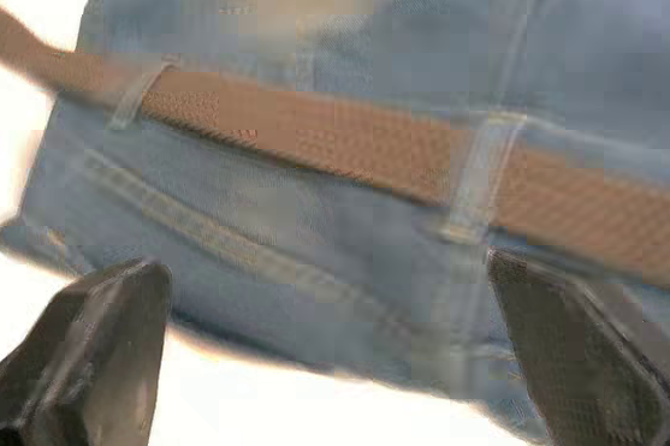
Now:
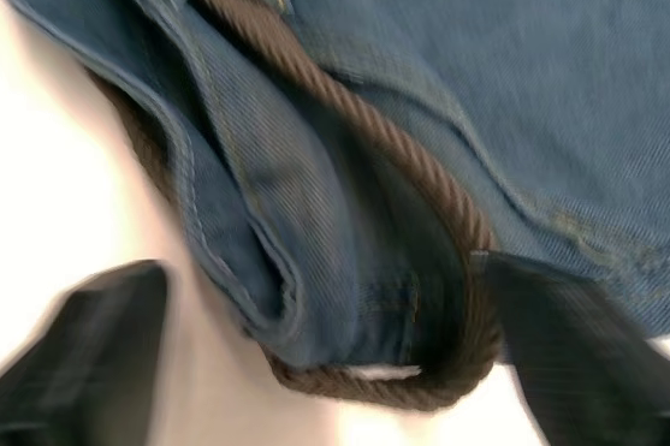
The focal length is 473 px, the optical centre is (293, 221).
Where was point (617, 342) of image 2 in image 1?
on the gripper
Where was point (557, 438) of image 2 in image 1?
on the gripper
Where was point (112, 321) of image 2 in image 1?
on the gripper
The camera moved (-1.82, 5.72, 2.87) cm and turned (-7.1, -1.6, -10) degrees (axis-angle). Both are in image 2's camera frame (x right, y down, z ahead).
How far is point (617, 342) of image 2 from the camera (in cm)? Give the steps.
Same point in image 1: it moves with the camera, so can't triangulate
Estimated depth ≈ 6.4 cm
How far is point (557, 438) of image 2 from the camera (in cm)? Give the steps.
Same point in image 1: it moves with the camera, so can't triangulate
Estimated depth ≈ 7.1 cm
